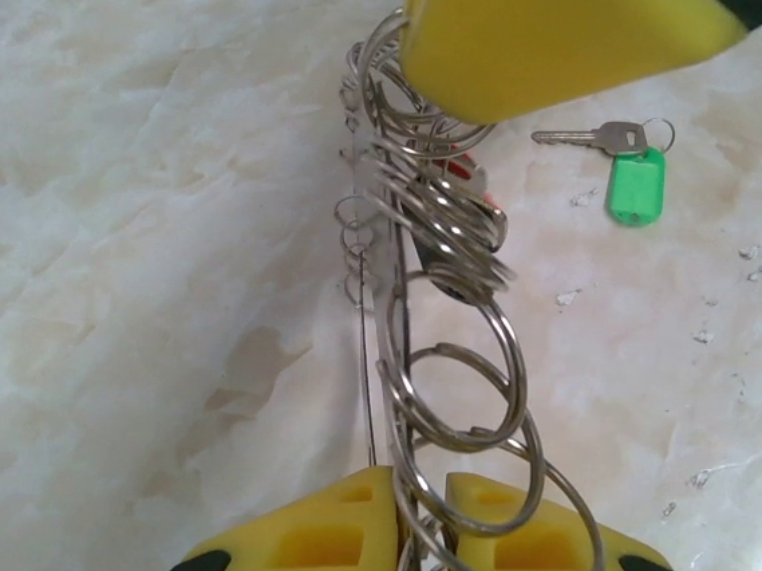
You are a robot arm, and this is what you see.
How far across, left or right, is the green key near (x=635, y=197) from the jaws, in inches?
My estimate is 3.7 in to the right.
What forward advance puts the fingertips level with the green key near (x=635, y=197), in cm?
Approximately 16.0 cm.
